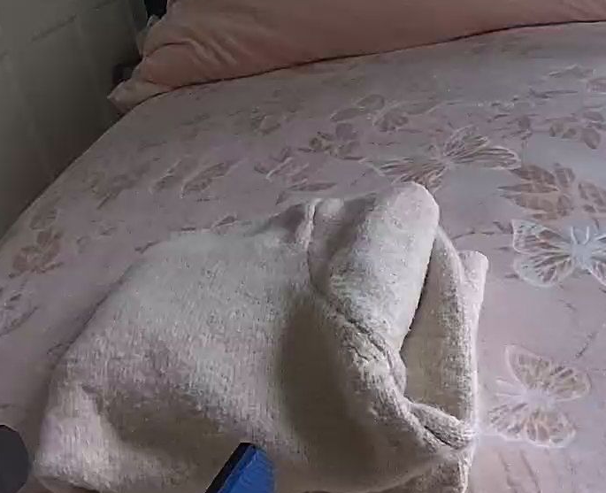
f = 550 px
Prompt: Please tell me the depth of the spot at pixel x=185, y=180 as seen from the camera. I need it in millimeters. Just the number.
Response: 713

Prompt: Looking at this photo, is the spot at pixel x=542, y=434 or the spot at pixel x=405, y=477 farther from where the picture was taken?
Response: spot at pixel x=542, y=434

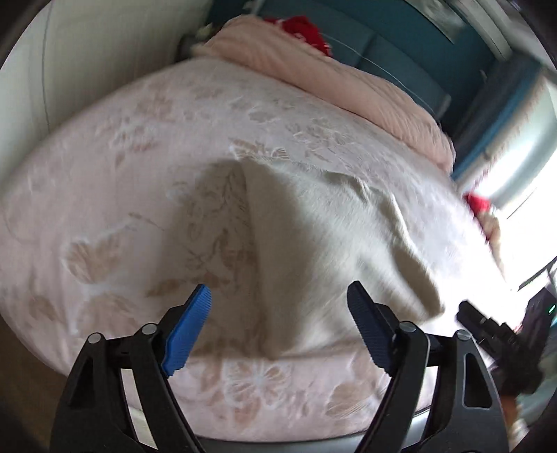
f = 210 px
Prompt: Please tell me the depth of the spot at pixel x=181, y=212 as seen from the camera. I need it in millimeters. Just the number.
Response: 235

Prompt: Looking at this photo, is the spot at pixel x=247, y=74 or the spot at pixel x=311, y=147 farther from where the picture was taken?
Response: spot at pixel x=247, y=74

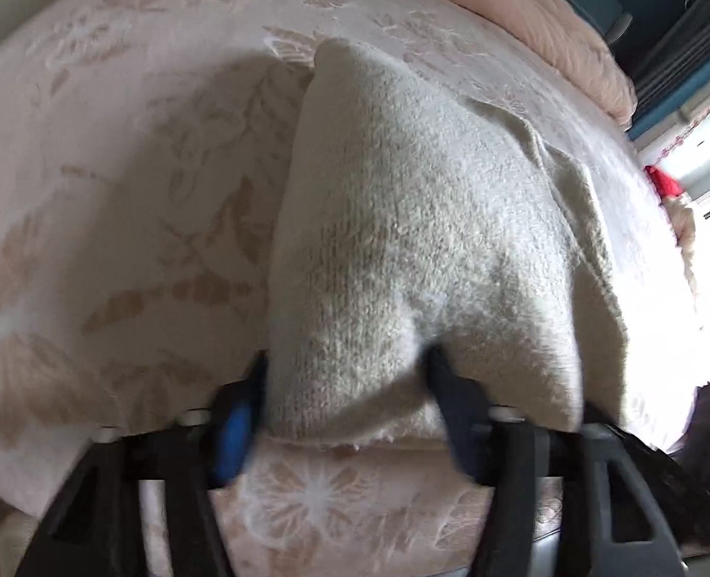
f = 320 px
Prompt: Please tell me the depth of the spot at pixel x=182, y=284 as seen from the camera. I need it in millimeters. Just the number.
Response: 134

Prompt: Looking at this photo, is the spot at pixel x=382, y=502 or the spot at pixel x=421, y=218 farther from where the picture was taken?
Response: spot at pixel x=382, y=502

